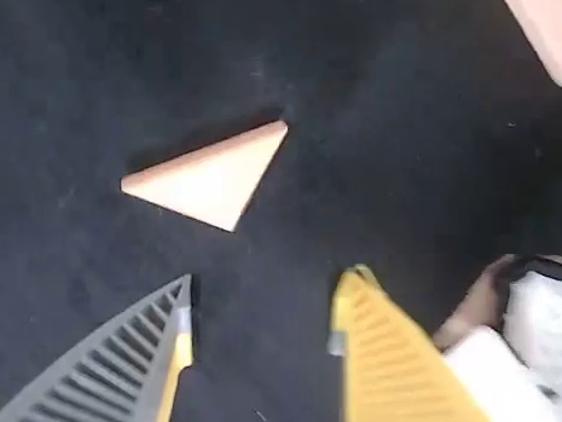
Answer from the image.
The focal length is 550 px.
Compute the depth of point column 90, row 46 in camera coordinates. [m] Answer: around 0.133 m
What's the distance to the small pale wooden triangle at column 212, row 174 from the camera position in m? Answer: around 0.155 m
hey which is further back, point column 193, row 391 or point column 91, row 45 Answer: point column 193, row 391
How far from point column 91, row 45 is the small pale wooden triangle at column 212, row 174 in m? Answer: around 0.047 m
Point column 283, row 311 is less than 0.11 m from camera, true? Reply YES or NO. Answer: NO
Estimate how far from the lens point column 195, row 256 is. [m] Answer: around 0.172 m
How far from point column 195, row 256 is point column 193, row 138 in m? Answer: around 0.040 m
